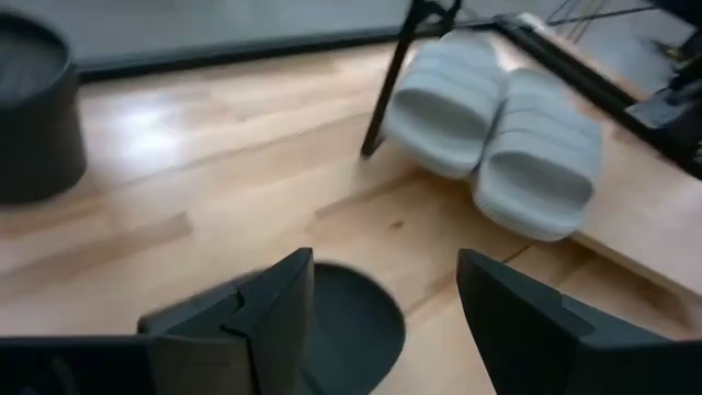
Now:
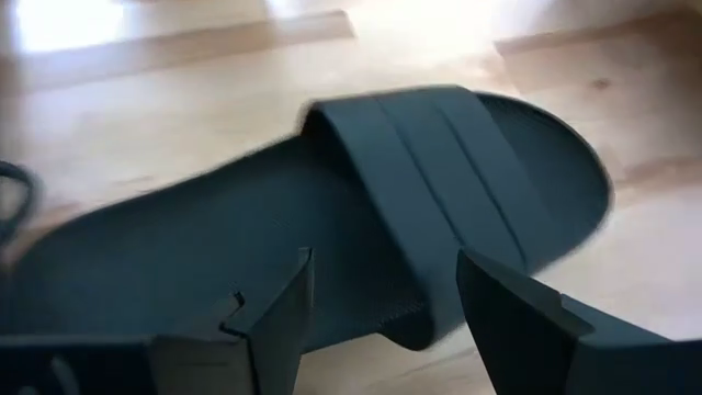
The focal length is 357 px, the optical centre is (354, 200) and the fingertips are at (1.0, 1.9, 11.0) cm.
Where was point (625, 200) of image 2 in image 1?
[420, 319]
